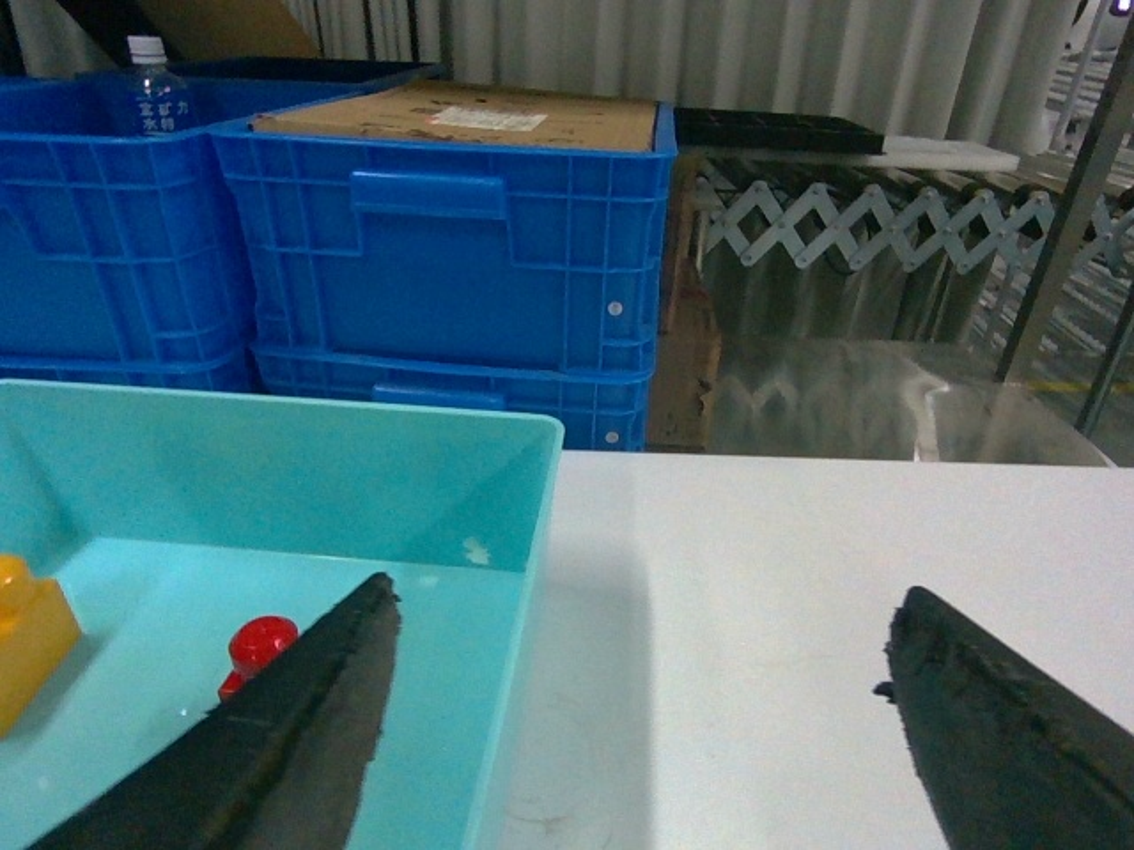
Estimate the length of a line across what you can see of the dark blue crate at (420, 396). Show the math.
Actual size: about 30.6 cm
Opposite edges: (265, 385), (645, 413)
Size in the image = sqrt((645 - 265)^2 + (413 - 385)^2) = 381 px
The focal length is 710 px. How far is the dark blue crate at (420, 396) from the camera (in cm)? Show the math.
Depth = focal length * actual size / size in the image = 710 * 30.6 / 381 = 57.0 cm
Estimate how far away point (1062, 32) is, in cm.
176.5
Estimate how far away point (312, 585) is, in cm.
39.0
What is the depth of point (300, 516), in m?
0.400
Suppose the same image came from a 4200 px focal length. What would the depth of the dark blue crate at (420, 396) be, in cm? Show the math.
Depth = focal length * actual size / size in the image = 4200 * 30.6 / 381 = 337.3 cm
